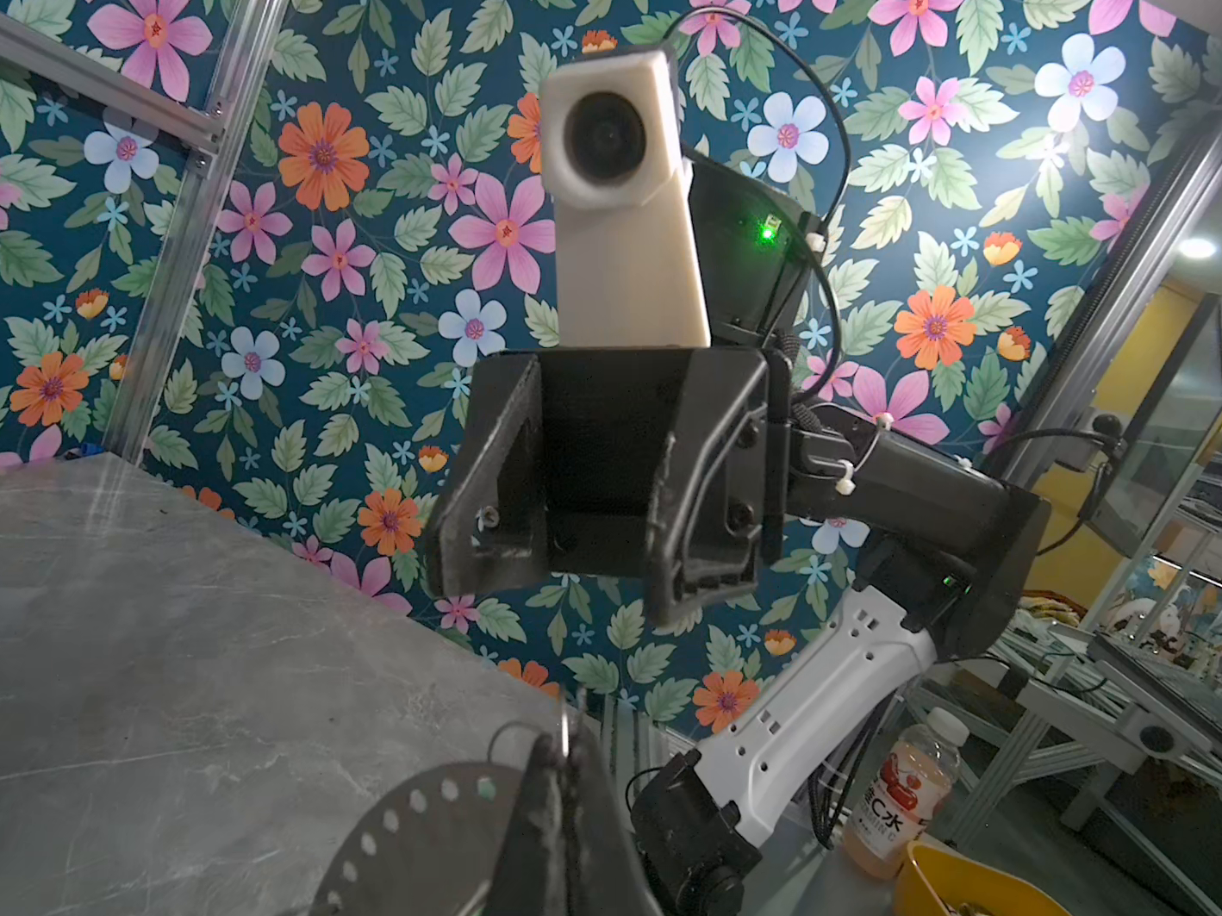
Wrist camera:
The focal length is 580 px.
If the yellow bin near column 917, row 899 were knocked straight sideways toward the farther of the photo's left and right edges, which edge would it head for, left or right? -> Left
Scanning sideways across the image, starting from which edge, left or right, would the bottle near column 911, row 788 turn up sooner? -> Right
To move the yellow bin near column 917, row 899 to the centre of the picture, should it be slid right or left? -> Left
